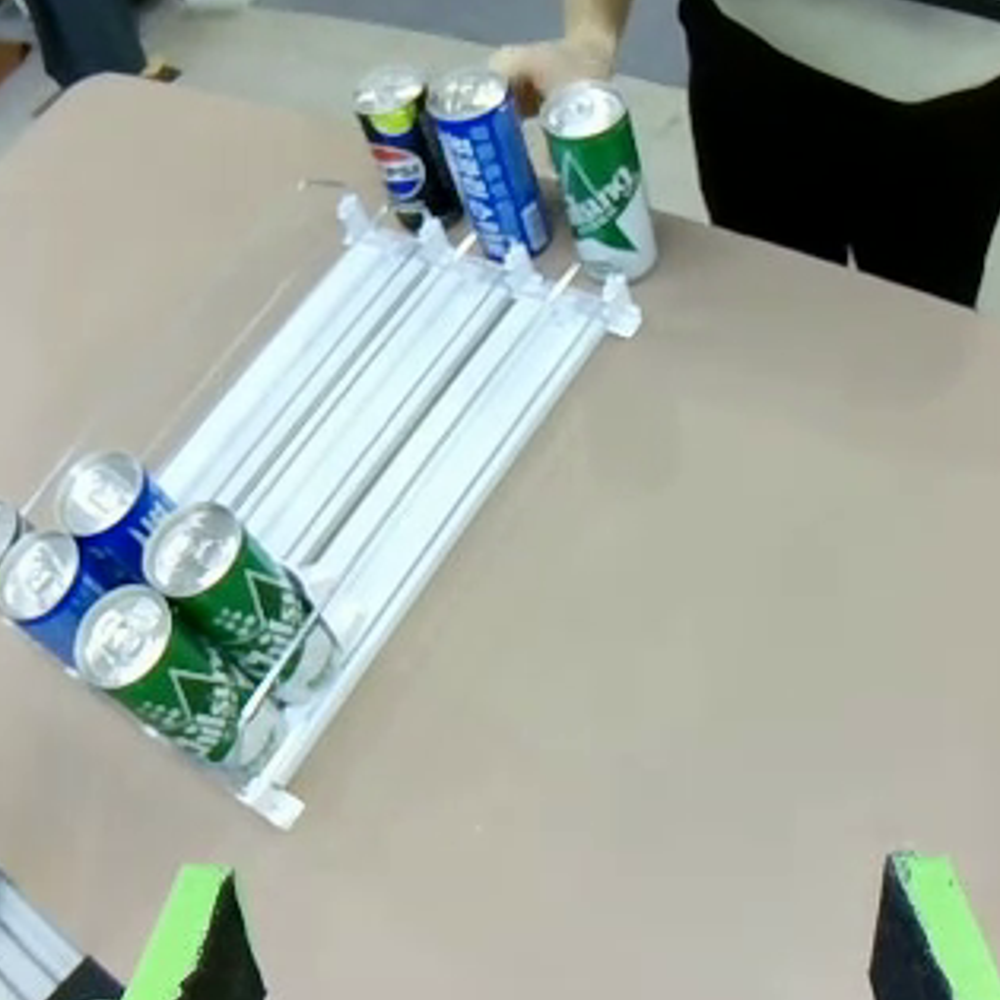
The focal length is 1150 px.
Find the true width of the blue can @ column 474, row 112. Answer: Side to side, the width of the blue can @ column 474, row 112 is about 0.050 m.
